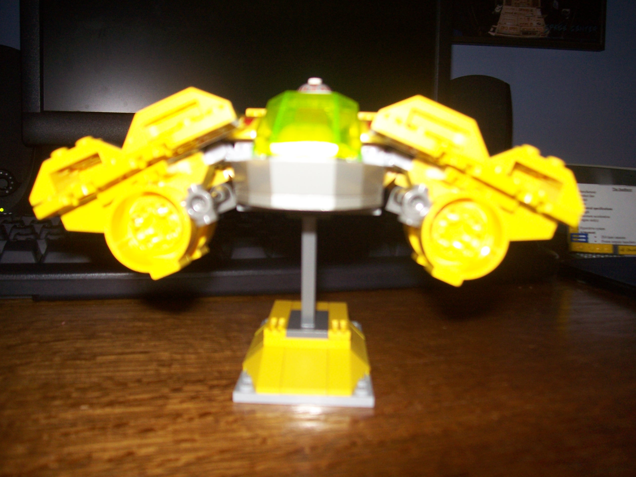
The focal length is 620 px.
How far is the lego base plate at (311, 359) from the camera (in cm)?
25.8
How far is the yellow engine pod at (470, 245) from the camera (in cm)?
20.6
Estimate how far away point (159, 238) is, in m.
0.194
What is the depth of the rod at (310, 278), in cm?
23.8
